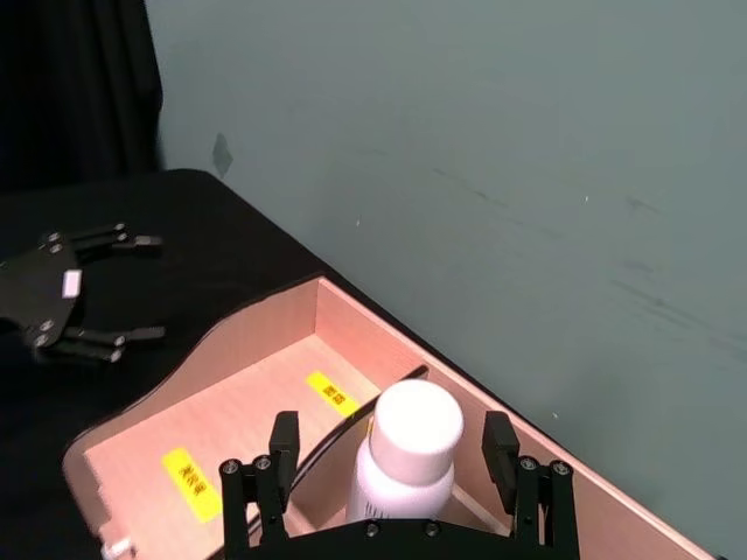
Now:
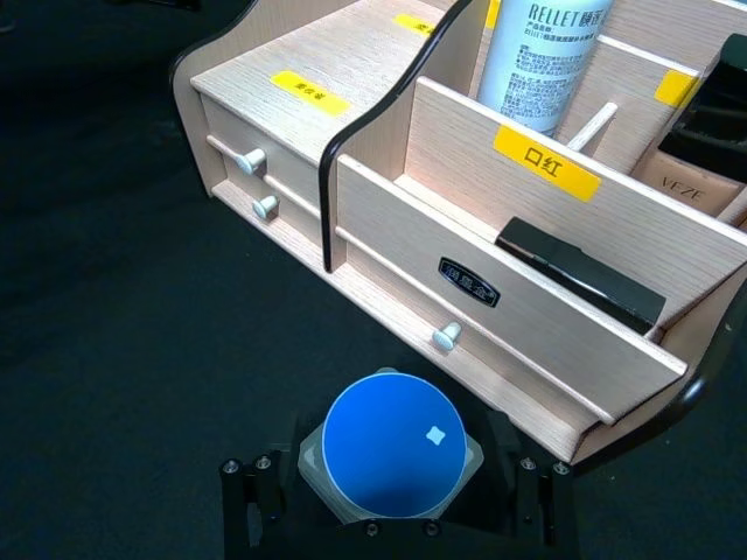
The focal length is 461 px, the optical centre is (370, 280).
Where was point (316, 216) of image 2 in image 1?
out of view
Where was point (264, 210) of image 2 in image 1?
out of view
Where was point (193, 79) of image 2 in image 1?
[86, 453]
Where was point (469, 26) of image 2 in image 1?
[345, 447]
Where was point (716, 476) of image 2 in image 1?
out of view
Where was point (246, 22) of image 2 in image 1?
[154, 396]
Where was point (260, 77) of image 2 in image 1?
[152, 455]
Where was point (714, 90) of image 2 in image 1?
out of view
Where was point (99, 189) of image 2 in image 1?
out of view
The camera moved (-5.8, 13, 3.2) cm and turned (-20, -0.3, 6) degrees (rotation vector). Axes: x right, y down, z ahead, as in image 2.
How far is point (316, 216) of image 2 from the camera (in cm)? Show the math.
In image 1: out of view, so can't triangulate
Depth by eye ≈ 24.9 cm
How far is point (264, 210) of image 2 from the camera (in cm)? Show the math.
In image 1: out of view, so can't triangulate
Depth by eye ≈ 27.8 cm
